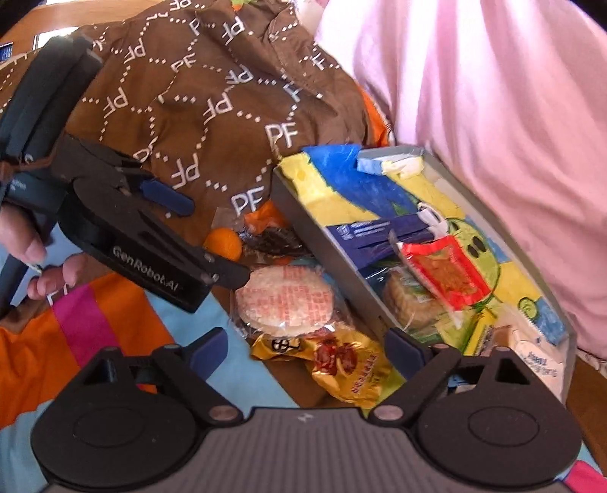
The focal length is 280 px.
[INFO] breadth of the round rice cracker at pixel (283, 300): 71 mm
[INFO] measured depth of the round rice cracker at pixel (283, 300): 195 mm
